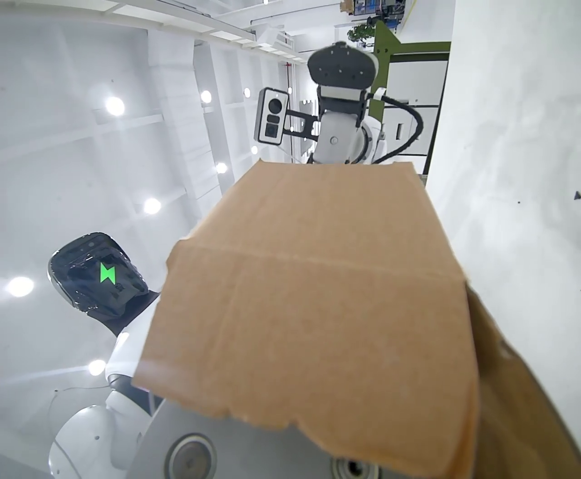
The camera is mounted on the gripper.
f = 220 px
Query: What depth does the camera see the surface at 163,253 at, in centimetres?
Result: 448.2 cm
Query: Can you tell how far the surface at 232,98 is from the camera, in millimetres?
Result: 5025 mm
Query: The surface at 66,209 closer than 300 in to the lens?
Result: yes
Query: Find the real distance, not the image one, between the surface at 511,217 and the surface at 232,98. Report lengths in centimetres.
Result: 588.4 cm
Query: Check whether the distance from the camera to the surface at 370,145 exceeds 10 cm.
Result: yes
